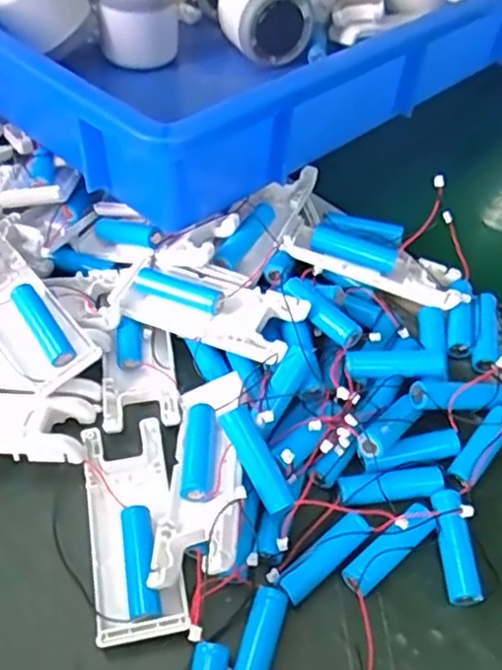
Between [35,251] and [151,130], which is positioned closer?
[151,130]

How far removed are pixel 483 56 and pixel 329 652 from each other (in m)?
0.441

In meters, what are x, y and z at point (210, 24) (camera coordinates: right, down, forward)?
(-0.033, -0.254, 0.558)

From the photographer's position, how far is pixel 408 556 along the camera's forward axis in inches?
12.01

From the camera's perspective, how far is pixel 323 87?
0.366 m

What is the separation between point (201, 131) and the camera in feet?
1.057

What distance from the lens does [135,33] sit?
48.5 centimetres

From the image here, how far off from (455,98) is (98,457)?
0.375 m

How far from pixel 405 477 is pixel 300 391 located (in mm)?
66

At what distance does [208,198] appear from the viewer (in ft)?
1.257

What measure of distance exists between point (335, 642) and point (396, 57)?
0.328 meters

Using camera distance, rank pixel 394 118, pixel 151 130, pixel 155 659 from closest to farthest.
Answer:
pixel 155 659 → pixel 151 130 → pixel 394 118

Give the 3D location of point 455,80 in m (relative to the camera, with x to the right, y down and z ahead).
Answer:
(0.150, -0.187, 0.503)

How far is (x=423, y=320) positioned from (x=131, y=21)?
0.295m

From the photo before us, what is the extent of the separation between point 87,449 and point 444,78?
1.184 feet

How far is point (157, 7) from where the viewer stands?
18.85 inches

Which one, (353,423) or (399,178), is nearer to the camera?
(353,423)

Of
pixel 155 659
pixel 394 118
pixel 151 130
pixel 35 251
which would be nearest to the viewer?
pixel 155 659

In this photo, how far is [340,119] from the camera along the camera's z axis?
42.3 cm

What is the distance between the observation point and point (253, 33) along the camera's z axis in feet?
1.619

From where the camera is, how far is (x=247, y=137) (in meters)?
0.355

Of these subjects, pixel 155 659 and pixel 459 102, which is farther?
pixel 459 102

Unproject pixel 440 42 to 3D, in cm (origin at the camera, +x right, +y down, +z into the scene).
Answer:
(12.0, -18.5, 43.5)
